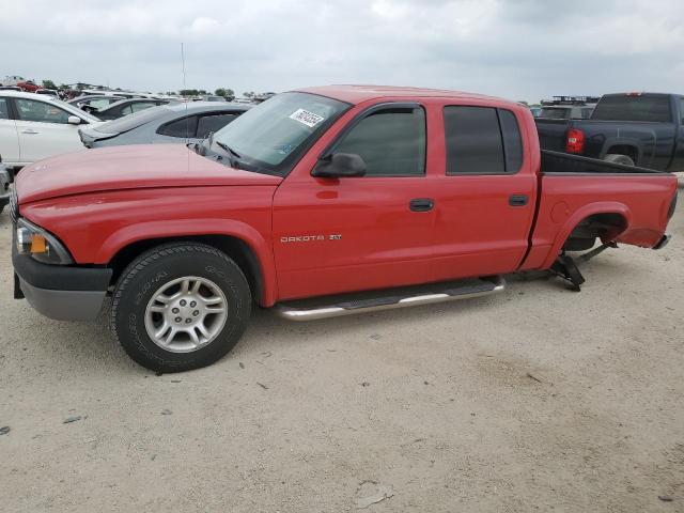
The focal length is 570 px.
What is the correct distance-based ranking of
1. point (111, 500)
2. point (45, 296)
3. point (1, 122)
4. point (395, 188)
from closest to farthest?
1. point (111, 500)
2. point (45, 296)
3. point (395, 188)
4. point (1, 122)

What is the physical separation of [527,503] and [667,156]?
9235 mm

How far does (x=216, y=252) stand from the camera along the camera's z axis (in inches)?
137

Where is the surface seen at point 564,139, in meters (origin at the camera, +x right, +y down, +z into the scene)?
(3.62, -1.90, 9.23)

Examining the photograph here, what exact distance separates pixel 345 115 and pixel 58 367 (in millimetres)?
2433

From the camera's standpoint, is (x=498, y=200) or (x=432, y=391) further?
(x=498, y=200)

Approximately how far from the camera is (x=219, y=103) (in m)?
7.64

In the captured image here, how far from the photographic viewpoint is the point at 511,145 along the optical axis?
4.44 metres

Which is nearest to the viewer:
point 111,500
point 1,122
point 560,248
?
point 111,500

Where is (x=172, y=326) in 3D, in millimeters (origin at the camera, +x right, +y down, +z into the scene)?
(-1031, 426, 3463)

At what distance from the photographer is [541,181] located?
14.8ft

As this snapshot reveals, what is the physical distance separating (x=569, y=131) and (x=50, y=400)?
8.47 metres

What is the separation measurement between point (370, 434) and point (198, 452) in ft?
2.93

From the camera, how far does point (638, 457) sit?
118 inches

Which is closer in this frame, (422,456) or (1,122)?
(422,456)

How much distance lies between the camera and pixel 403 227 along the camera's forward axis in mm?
4004

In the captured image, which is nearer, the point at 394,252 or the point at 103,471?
the point at 103,471

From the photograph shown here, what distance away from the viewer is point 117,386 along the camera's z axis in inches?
133

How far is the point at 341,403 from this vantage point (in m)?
3.32

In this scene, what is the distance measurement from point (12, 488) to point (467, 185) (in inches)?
130

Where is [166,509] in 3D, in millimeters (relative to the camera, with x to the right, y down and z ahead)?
(-758, 1090, 2455)

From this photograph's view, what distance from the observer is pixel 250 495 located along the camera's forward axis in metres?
2.57

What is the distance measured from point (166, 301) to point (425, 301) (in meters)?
1.89
